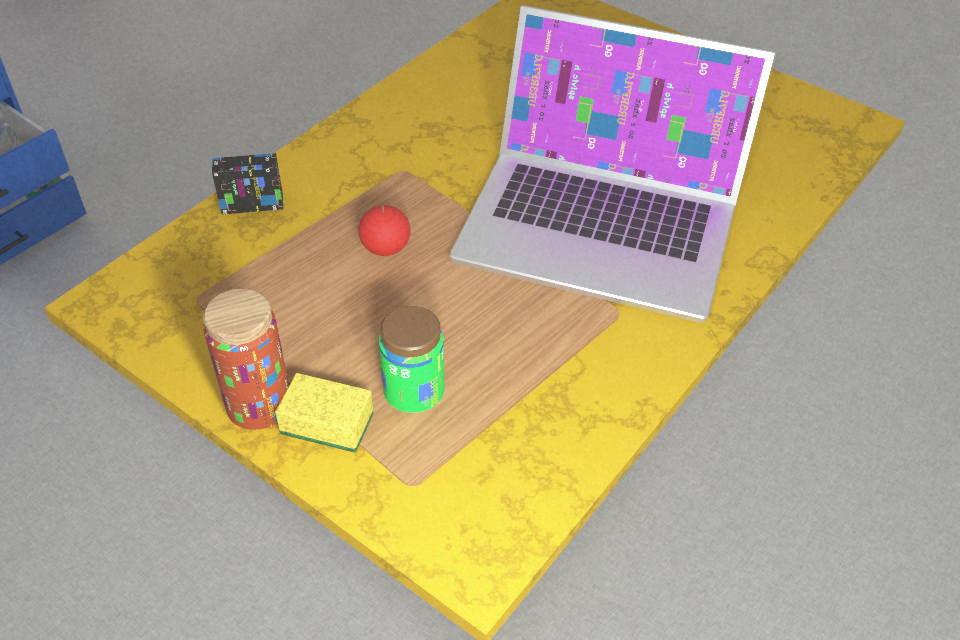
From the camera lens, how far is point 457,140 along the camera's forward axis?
4.659ft

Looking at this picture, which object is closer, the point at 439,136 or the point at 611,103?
the point at 611,103

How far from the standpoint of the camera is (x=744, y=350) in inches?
86.79

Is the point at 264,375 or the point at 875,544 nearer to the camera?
the point at 264,375

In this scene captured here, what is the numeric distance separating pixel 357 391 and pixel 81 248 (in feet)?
5.207

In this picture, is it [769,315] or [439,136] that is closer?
[439,136]

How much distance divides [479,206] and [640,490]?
0.869 meters

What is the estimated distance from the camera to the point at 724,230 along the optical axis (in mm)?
1278

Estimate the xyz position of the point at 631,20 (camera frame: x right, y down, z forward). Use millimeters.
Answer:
(247, -489, 1641)

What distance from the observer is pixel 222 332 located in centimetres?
96.5

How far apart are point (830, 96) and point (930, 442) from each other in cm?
88.6

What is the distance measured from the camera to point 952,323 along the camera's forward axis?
7.438 feet

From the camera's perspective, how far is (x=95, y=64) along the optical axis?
2915 mm

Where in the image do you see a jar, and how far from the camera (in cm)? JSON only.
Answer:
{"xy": [246, 356], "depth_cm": 98.3}

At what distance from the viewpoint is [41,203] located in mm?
2340

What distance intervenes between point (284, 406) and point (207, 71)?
6.904 feet

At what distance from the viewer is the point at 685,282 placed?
1.214 metres

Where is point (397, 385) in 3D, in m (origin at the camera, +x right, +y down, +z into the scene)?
(-0.086, 0.069, 1.054)
